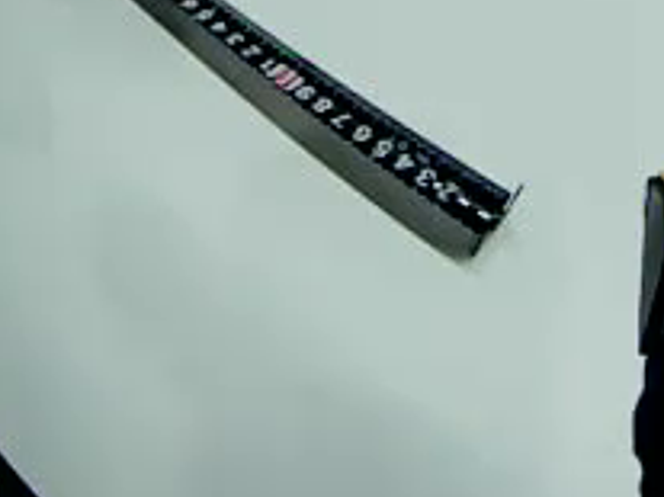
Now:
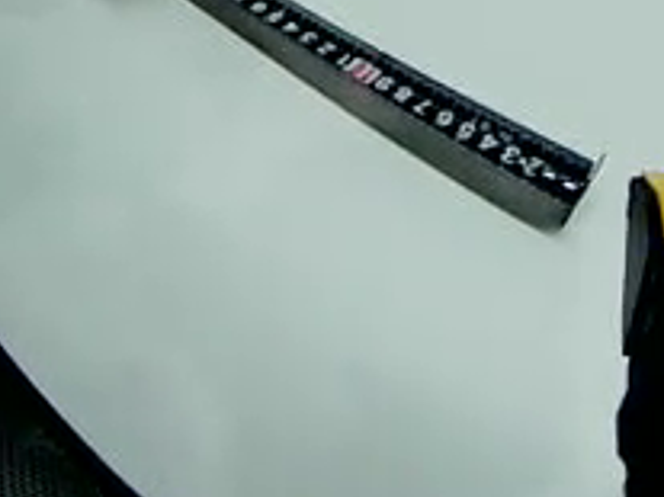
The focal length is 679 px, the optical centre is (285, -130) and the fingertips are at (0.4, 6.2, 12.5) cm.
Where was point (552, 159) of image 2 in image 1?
[468, 185]
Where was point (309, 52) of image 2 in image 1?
[234, 55]
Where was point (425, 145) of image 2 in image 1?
[341, 161]
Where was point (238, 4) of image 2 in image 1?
[171, 0]
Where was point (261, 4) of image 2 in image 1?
[193, 1]
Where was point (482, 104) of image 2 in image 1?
[401, 122]
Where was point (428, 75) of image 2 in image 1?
[348, 87]
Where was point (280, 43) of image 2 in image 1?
[208, 43]
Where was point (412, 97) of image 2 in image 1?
[331, 109]
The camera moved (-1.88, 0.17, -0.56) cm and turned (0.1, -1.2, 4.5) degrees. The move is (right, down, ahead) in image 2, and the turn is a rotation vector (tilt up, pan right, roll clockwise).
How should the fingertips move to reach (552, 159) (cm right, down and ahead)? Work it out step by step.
Same point in image 1: (468, 185)
Lens distortion: too large to triangulate
Estimated depth ≈ 21.8 cm
Right of the camera ≈ 9.8 cm
Down from the camera ≈ 10.5 cm
Offset = (right, down, depth) − fingertips = (9.8, 10.5, 21.8) − (0.4, 6.2, 12.5) = (9.4, 4.3, 9.3) cm
Is that point where the fingertips would close? no
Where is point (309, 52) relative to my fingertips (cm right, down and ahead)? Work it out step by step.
Same point in image 1: (234, 55)
Lens distortion: small
With the camera's turn undone = (234, 55) rotated by (-0.1, 1.2, -4.5) degrees = (263, 59)
Parallax in x = 263 − 309 = -46 px
Pixels from centre = 263 − 285 = -22 px
Depth = (focal length × move right − pixels from centre × move ahead) ÷ parallax = (679 × (-1.88) − (-22) × (-0.56)) ÷ (-46) = (-1276.52 − 12.32) ÷ (-46) = -1288.84 ÷ (-46) = 28.0 cm
Right of the camera ≈ 1.0 cm
Down from the camera ≈ 7.7 cm
Offset = (right, down, depth) − fingertips = (1.0, 7.7, 28.0) − (0.4, 6.2, 12.5) = (0.6, 1.5, 15.5) cm
Is that point where the fingertips would close? no
